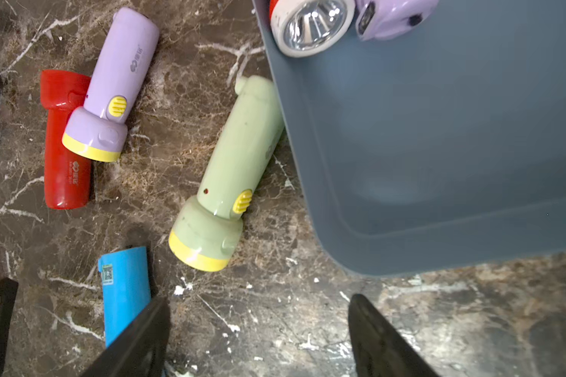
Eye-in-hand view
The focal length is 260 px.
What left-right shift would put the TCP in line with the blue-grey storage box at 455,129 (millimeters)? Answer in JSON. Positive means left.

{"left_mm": -110}

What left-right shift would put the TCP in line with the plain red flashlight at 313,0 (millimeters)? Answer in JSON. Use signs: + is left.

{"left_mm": -27}

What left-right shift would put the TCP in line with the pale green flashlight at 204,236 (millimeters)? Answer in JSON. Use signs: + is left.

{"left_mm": 34}

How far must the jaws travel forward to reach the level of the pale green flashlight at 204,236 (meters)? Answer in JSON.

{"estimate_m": 0.060}

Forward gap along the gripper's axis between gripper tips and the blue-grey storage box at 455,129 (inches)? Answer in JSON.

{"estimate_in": 3.0}

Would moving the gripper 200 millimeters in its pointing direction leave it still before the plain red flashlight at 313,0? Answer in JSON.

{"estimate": false}

